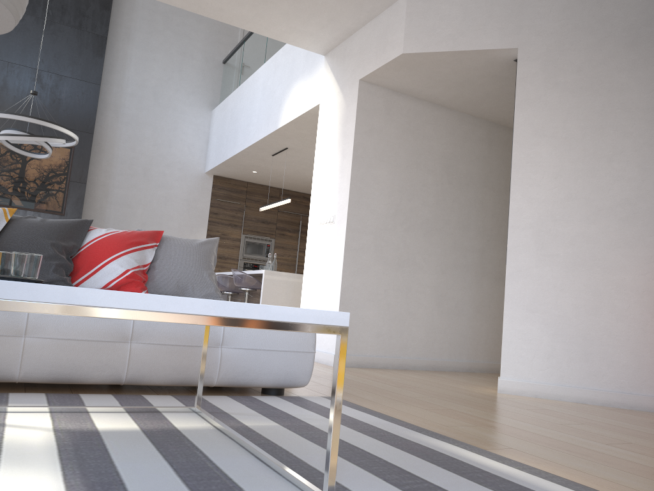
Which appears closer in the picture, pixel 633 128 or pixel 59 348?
pixel 59 348

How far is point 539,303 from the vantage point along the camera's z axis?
3900 mm

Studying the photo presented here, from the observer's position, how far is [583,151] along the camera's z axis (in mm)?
3952

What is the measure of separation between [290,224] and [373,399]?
23.1ft

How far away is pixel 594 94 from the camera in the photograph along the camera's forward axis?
398 centimetres

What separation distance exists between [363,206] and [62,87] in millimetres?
5399

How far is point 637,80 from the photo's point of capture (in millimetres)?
3918

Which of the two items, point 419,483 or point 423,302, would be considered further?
point 423,302

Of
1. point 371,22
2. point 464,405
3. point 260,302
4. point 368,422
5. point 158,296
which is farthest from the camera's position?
point 260,302

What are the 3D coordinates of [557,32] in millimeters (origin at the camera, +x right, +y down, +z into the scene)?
(1678, -1548, 4116)

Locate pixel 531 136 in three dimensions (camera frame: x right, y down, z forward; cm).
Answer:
(147, -78, 407)

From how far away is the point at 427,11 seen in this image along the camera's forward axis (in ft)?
14.5

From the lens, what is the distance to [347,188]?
492 centimetres

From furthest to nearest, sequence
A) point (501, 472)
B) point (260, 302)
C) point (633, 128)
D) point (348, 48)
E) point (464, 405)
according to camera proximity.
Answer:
point (260, 302) → point (348, 48) → point (633, 128) → point (464, 405) → point (501, 472)

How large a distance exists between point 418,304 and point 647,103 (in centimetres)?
241

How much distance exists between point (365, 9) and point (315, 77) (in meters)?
1.18

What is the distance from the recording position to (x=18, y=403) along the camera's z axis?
2050 mm

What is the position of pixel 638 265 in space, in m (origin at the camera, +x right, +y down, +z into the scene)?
(2.07, 0.13, 3.75)

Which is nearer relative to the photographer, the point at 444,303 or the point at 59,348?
the point at 59,348

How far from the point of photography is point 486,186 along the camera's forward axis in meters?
5.66

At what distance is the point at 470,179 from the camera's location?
18.2 ft

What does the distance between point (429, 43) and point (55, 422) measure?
3.73m

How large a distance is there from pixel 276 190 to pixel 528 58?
6.15 m
